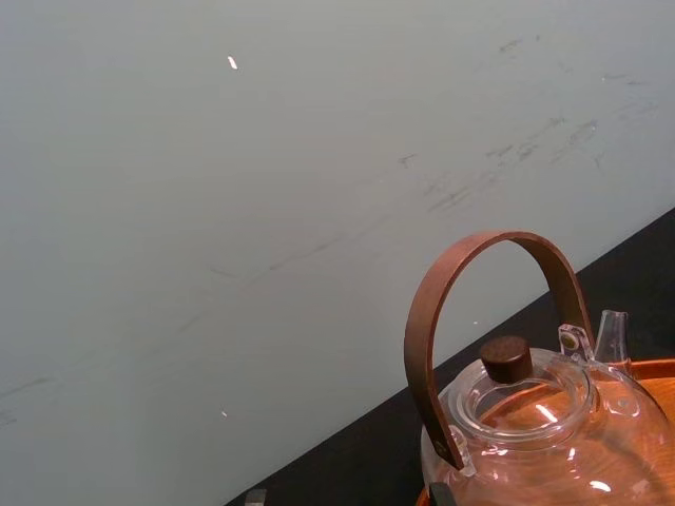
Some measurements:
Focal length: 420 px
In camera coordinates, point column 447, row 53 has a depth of 16 inches.
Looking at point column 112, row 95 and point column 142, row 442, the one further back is point column 142, row 442.
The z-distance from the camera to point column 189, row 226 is 15 inches.
